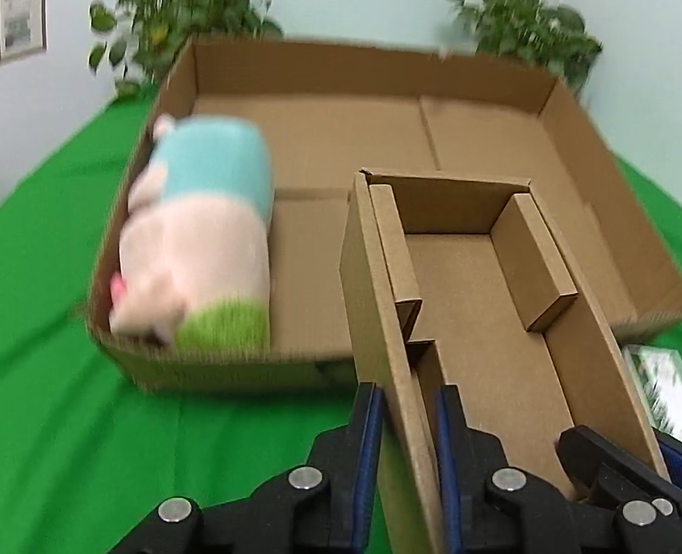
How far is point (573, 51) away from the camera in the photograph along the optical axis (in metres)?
0.848

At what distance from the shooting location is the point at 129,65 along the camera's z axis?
838mm

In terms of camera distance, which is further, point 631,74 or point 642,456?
point 631,74

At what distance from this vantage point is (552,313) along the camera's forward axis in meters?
0.149

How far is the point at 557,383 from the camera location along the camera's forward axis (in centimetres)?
14.8

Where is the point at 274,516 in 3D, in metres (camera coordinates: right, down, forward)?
(-0.013, 0.042, 0.067)

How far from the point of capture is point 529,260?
157 mm

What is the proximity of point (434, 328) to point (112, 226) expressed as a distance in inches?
8.14

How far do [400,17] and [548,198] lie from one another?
908mm

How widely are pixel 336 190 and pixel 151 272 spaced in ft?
0.656

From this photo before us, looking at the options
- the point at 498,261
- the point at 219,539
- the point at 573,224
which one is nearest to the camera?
the point at 219,539

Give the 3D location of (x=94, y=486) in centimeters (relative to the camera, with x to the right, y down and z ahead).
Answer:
(-15.6, 12.4, 20.6)

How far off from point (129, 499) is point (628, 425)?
9.96 inches

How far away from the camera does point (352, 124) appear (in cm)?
43.0

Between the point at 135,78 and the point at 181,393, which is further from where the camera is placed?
the point at 135,78

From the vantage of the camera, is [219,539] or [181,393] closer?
[219,539]

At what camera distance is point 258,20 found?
941mm

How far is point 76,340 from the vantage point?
290 mm

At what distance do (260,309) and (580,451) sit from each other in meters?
0.175

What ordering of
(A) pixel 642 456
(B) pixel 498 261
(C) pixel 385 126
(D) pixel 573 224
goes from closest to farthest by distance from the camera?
(A) pixel 642 456
(B) pixel 498 261
(D) pixel 573 224
(C) pixel 385 126

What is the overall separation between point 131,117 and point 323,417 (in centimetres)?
71.7

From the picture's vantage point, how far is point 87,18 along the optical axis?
92.1 centimetres

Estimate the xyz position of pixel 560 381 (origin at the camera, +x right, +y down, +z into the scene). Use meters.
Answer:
(0.085, 0.041, 0.148)
